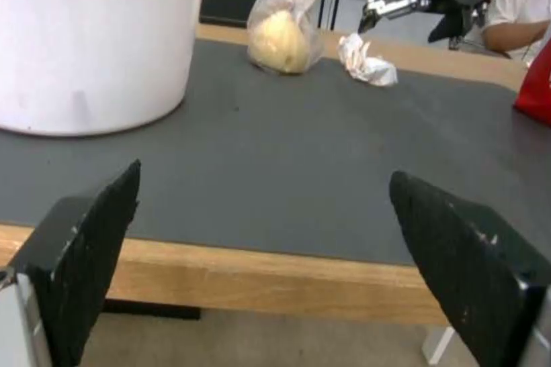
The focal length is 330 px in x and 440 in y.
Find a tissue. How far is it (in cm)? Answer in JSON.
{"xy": [377, 72], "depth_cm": 42.5}
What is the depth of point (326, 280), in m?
0.169
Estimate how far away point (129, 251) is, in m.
0.162
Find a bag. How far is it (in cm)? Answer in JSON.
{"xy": [285, 43], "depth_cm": 39.9}
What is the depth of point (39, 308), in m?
0.075
